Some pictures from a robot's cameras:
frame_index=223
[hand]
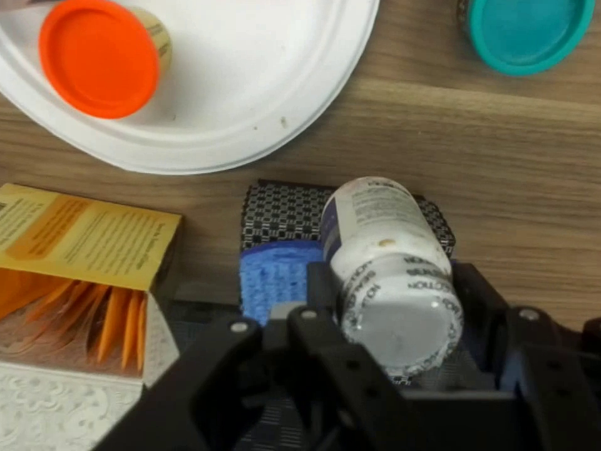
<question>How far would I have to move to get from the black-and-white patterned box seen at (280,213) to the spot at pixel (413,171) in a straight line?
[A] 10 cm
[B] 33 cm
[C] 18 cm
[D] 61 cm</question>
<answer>[A]</answer>
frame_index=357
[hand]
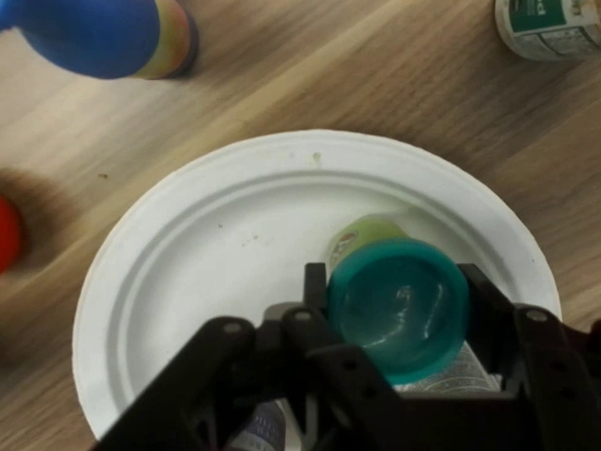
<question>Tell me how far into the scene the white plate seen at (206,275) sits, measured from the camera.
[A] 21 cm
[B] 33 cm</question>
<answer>[A]</answer>
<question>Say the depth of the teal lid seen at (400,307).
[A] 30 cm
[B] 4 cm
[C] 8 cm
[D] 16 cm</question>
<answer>[D]</answer>
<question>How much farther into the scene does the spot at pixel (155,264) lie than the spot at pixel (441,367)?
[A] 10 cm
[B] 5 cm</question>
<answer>[B]</answer>
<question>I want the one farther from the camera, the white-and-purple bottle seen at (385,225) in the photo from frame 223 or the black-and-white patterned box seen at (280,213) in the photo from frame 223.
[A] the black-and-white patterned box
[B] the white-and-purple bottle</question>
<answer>[A]</answer>
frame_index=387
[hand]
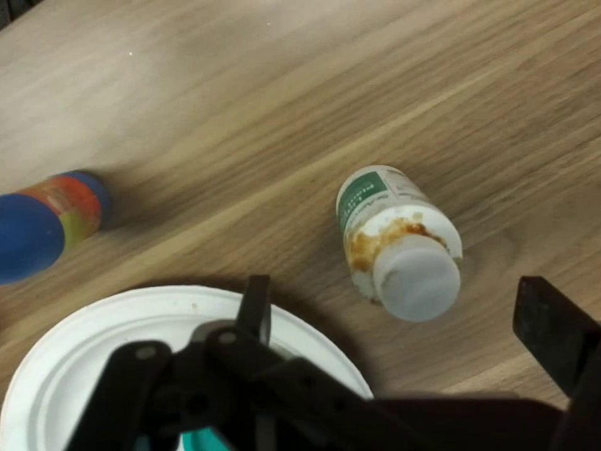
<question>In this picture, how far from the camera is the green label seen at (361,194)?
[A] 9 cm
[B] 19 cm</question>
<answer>[B]</answer>
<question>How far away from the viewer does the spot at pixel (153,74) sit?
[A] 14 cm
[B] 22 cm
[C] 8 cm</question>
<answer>[B]</answer>
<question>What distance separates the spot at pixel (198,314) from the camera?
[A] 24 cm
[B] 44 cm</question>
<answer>[A]</answer>
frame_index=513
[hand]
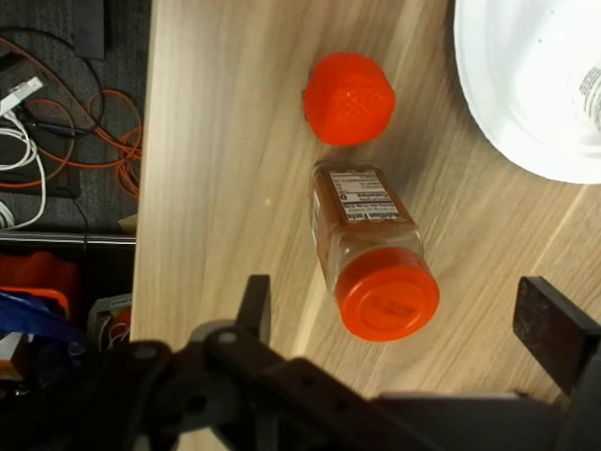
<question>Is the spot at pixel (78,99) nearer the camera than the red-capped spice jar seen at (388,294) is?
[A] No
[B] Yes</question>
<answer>[A]</answer>
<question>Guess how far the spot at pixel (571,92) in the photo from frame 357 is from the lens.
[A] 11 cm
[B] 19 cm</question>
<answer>[B]</answer>
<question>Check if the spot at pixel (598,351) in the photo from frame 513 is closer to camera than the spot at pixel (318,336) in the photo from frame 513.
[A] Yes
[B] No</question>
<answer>[A]</answer>
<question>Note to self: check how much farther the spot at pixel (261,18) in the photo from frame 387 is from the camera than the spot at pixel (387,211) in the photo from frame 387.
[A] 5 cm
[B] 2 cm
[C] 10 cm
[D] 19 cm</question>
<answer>[A]</answer>
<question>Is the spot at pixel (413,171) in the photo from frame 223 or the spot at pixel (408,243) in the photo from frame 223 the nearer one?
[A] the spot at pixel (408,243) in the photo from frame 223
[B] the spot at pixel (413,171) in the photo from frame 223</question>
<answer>[A]</answer>
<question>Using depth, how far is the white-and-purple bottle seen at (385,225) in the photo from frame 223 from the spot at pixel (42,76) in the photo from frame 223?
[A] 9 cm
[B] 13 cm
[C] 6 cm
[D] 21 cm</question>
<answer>[D]</answer>
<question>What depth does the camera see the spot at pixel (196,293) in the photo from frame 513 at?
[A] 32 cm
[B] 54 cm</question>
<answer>[A]</answer>
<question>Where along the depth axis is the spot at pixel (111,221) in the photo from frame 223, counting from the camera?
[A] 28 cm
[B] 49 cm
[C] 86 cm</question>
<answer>[A]</answer>
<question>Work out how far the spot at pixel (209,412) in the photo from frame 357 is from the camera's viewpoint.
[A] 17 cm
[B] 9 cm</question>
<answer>[B]</answer>
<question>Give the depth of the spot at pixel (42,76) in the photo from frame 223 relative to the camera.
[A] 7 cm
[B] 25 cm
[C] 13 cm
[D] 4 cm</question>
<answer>[B]</answer>
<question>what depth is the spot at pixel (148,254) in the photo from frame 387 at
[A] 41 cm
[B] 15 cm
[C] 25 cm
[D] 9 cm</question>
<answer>[C]</answer>
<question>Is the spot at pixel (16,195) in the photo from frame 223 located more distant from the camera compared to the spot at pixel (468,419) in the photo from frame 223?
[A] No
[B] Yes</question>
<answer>[B]</answer>
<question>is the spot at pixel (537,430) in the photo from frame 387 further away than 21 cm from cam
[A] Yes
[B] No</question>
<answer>[B]</answer>
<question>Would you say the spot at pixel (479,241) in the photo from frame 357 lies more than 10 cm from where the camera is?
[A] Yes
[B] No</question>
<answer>[A]</answer>
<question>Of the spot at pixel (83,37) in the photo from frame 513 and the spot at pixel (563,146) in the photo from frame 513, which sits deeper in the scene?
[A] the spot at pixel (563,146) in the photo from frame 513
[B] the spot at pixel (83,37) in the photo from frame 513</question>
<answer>[B]</answer>
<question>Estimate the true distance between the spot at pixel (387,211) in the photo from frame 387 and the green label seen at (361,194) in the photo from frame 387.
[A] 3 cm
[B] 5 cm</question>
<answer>[A]</answer>
